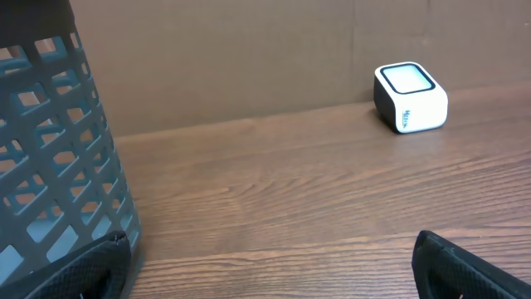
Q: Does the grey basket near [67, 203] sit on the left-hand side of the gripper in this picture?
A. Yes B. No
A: A
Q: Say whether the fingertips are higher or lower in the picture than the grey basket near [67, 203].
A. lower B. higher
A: A
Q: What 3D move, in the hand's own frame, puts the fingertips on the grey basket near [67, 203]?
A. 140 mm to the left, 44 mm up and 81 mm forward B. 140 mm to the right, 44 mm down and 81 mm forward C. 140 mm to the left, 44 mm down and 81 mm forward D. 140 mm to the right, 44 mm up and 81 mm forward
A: C
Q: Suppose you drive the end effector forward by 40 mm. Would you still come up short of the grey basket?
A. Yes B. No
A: A
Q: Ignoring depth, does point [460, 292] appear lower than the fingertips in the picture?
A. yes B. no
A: A
